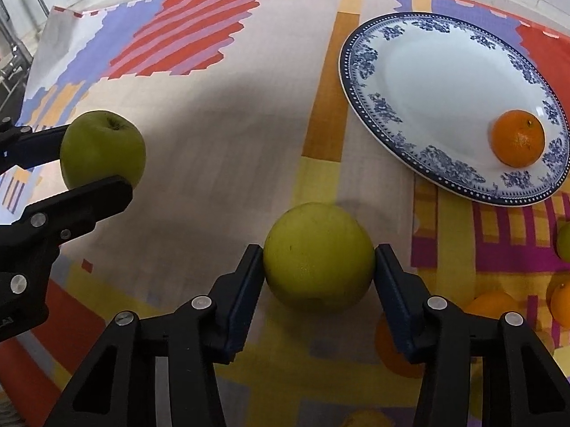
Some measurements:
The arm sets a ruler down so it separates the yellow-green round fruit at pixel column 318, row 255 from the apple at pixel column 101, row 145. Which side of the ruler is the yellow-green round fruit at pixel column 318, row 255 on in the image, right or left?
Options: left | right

right

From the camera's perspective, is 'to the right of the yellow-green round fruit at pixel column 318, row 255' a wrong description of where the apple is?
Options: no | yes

yes

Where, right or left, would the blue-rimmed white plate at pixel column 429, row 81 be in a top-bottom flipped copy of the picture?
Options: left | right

right

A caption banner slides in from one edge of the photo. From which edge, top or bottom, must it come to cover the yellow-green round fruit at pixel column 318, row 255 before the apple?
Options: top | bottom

bottom

